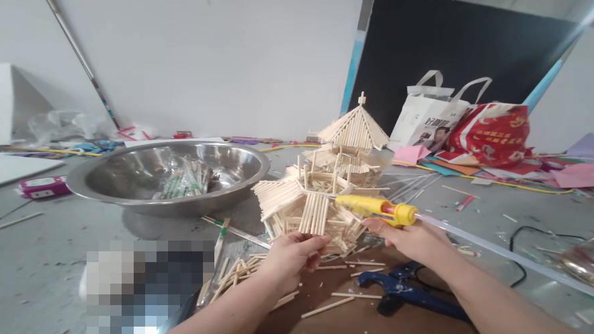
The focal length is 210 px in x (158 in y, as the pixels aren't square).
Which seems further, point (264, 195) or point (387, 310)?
point (264, 195)

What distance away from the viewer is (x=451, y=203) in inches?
20.21

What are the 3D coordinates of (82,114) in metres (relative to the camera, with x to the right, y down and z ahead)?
(-0.598, -0.185, 0.699)

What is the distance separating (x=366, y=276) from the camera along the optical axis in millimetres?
276

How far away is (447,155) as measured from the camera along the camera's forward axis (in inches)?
32.53

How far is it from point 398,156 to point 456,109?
0.892 feet

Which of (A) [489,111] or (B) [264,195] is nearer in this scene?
(B) [264,195]

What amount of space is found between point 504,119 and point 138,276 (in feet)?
3.40

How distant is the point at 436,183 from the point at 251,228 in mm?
567

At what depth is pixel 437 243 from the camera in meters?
0.20

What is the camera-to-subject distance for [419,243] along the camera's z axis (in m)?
0.20

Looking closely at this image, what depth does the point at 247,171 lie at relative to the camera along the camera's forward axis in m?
0.51

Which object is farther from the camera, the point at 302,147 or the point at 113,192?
the point at 302,147

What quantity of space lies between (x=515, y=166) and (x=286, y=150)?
875 millimetres

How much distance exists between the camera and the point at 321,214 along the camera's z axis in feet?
0.96

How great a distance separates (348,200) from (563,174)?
38.17 inches

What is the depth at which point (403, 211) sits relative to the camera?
20.3 centimetres

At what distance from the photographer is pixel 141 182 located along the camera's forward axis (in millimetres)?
461

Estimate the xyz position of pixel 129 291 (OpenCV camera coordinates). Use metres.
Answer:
(-0.220, 0.218, 0.269)

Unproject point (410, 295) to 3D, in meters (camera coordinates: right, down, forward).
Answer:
(0.155, 0.234, 0.247)

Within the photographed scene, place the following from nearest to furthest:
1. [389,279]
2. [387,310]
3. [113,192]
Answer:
[387,310] < [389,279] < [113,192]

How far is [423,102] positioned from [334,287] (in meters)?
0.84

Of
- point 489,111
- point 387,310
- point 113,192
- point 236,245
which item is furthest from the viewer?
point 489,111
